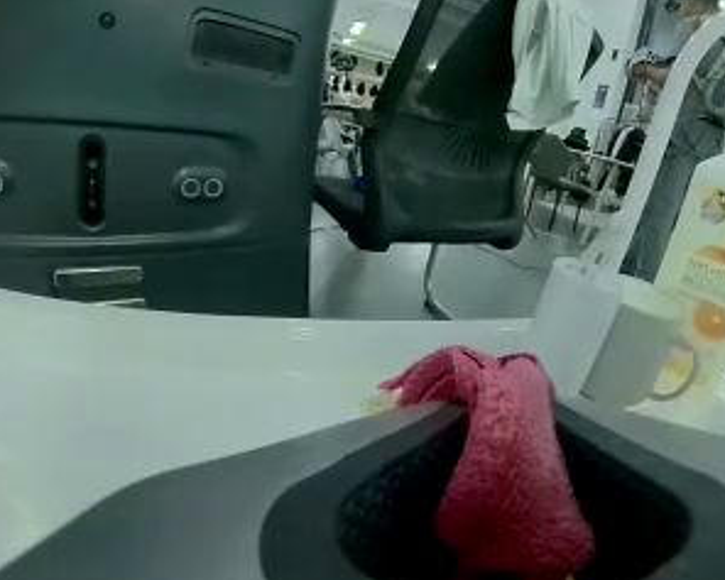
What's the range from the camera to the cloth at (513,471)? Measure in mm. It's about 80 millimetres away.
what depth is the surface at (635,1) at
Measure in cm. Roughly 360.3 centimetres from the viewpoint.
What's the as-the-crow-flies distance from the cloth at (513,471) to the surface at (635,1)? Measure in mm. They're about 7020 millimetres apart.
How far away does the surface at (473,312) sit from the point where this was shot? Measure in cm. Depth: 147.1 centimetres.
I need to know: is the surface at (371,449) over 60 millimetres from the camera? yes
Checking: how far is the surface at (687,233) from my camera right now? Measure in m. I'd estimate 0.235 metres.
